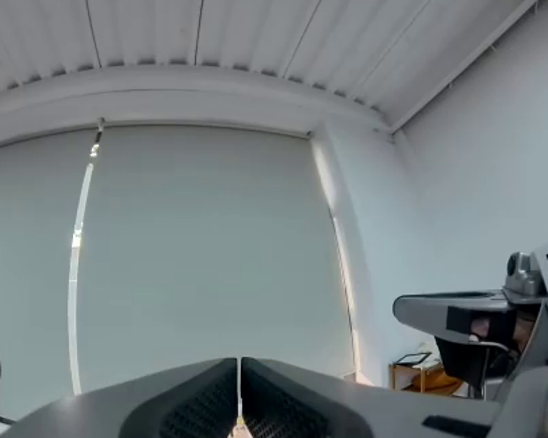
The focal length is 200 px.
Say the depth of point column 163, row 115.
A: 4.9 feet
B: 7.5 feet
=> A
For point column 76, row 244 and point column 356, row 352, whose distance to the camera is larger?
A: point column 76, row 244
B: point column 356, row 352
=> B
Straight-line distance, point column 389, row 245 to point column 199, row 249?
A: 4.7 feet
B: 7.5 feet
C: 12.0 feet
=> A
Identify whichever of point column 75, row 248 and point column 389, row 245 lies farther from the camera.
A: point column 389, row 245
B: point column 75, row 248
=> A
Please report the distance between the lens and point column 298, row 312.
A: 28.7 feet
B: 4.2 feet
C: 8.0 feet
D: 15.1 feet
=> B
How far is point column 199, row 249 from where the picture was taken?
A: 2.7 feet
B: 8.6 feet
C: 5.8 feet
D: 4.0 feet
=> D
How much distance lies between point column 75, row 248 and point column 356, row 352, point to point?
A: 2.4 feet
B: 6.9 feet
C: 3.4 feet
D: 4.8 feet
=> B
